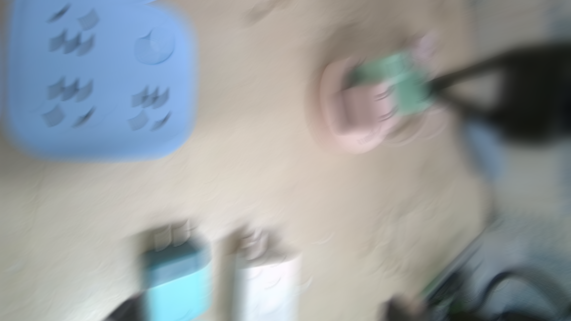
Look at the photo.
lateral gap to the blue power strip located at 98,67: Left: 9 cm.
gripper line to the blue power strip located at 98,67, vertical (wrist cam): Up: 5 cm.
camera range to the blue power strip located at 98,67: 14 cm.
